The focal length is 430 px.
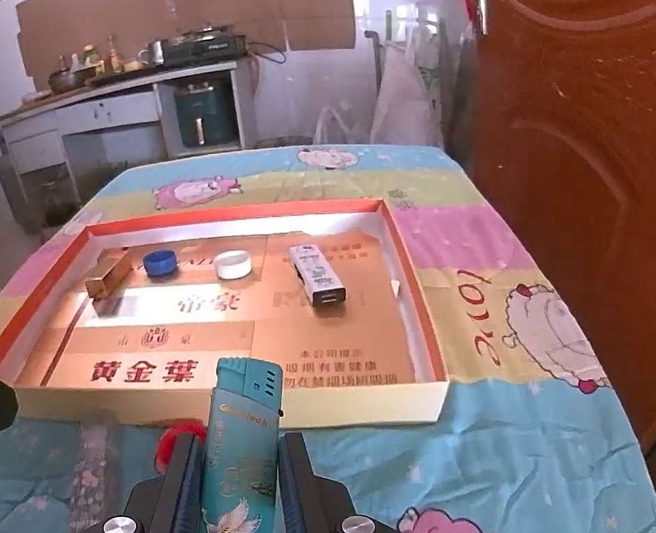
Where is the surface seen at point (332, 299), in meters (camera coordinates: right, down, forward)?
(0.003, 0.023, 0.304)

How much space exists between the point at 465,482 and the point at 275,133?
2082 mm

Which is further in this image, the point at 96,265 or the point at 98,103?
the point at 98,103

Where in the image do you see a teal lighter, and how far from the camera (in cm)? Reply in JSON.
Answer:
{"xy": [239, 482], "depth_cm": 10.3}

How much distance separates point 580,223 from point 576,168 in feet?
0.305

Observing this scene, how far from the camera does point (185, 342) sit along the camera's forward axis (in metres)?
0.277

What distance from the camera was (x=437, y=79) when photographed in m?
1.426

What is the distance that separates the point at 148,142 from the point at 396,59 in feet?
3.996

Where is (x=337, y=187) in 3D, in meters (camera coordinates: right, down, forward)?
(0.014, -0.096, 0.516)

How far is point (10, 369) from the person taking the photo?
0.244 metres

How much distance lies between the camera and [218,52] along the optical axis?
4.841ft

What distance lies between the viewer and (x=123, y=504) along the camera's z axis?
17.5 centimetres

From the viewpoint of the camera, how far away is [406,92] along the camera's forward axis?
1.401m

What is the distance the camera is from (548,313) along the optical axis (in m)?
0.307

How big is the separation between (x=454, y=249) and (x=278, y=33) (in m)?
1.918

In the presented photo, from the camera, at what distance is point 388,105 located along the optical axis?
148.5 cm

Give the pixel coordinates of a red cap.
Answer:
(174,431)

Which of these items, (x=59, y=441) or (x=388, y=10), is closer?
(x=59, y=441)

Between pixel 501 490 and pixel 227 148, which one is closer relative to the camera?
pixel 501 490
